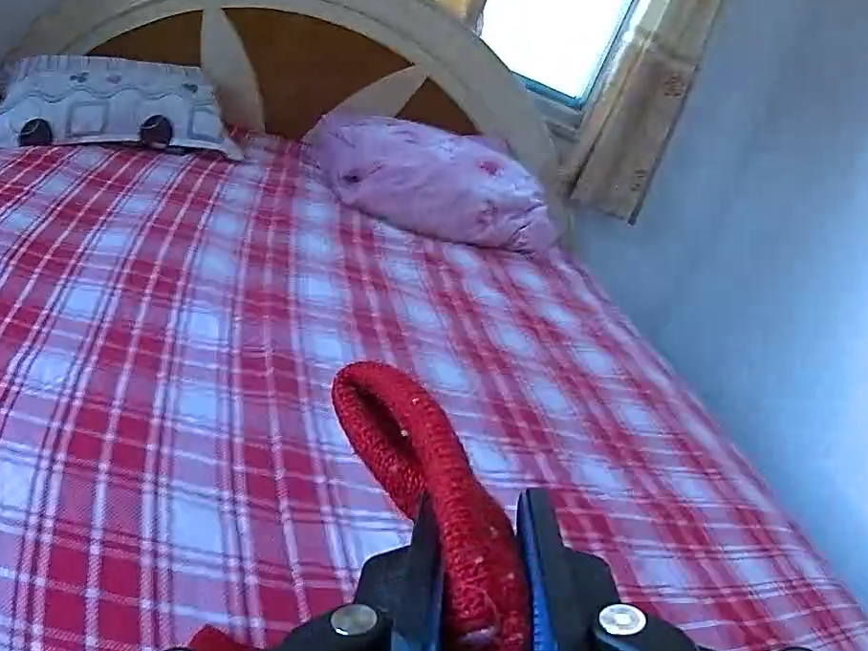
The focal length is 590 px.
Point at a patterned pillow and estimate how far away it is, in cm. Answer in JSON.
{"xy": [55, 97], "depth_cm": 88.9}
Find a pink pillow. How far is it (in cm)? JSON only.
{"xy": [423, 179], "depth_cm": 126.4}
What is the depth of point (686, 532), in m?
0.697
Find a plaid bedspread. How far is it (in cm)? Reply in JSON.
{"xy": [24, 421], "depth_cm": 40.7}
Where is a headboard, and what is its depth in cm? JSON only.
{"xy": [294, 32], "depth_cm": 137.2}
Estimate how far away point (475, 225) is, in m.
1.324
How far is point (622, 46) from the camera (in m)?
1.612
